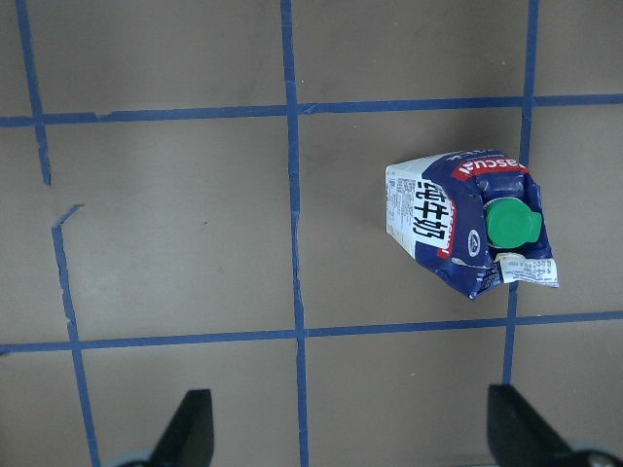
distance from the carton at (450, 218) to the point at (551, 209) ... 0.216 m
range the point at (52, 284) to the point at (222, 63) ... 0.289 m
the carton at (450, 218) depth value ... 0.329 m
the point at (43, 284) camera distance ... 0.473 m
